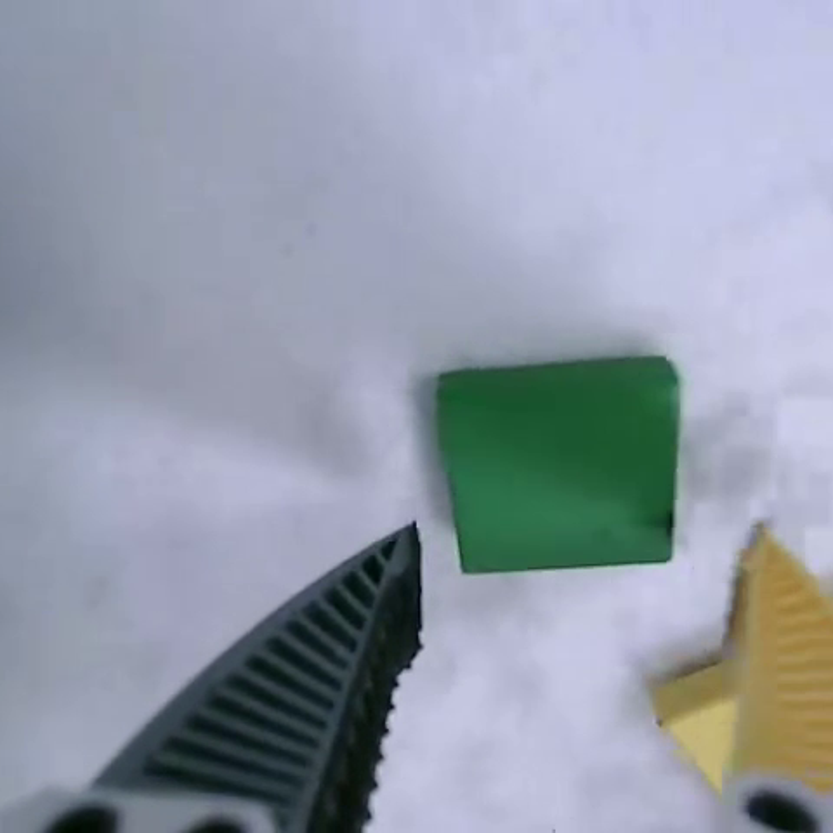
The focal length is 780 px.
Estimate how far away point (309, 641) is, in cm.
10.0
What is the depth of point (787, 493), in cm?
13.4
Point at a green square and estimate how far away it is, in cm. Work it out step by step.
Pixel: (559, 452)
Edges: (447, 471), (676, 458)
Apparent size = sqrt((676 - 447)**2 + (471 - 458)**2) = 229 px
Real size ~ 3.6 cm
Depth = focal length * real size / apparent size = 780 * 3.6 / 229 = 12.3 cm
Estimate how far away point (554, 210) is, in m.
0.111
